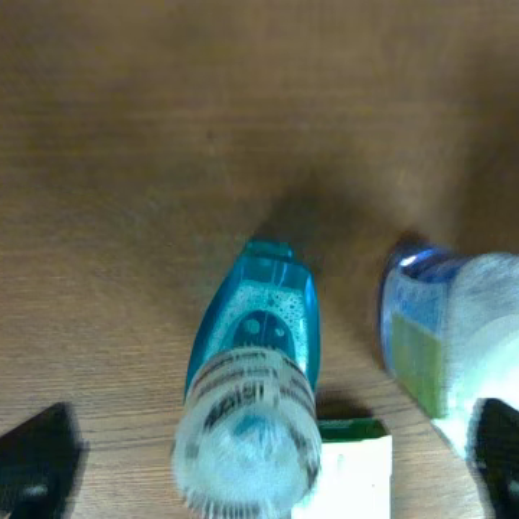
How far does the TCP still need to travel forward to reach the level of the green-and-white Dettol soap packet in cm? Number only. 10.0
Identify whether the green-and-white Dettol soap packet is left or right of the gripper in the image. right
